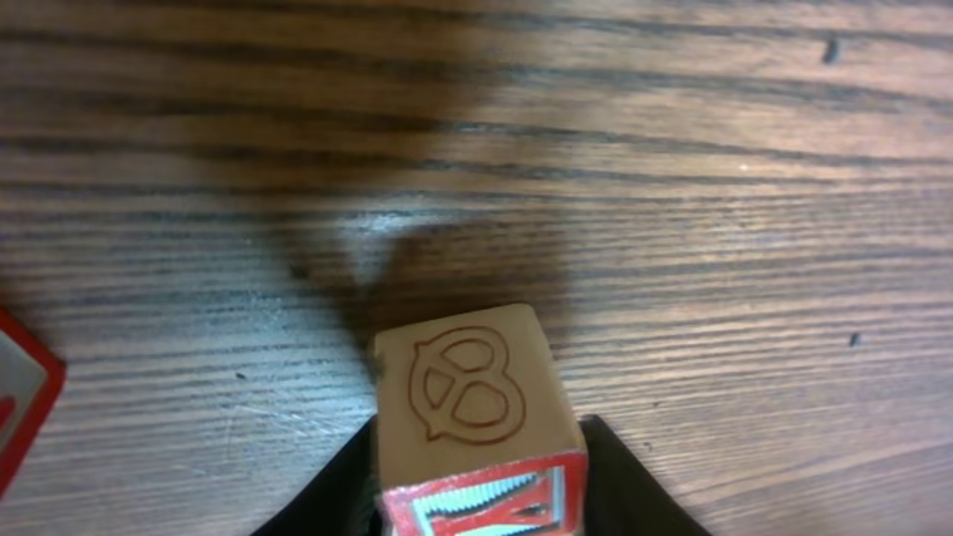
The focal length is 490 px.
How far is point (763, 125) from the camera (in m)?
0.08
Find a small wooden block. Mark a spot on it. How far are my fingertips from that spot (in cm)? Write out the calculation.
Where the fingertips would meet: pixel (473, 440), depth: about 9.5 cm
Small wooden block: pixel (481, 445), depth: about 7.2 cm
Ahead = object depth - fingertip depth = 7.2 - 9.5 = -2.3 cm
Right of the fingertips: about 0.1 cm
Down from the fingertips: about -0.7 cm
Total distance = sqrt(ahead^2 + right^2 + down^2) = sqrt((-2.3)^2 + 0.1^2 + (-0.7)^2) = 2.4 cm
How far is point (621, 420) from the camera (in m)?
0.12
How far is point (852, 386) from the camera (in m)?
0.14
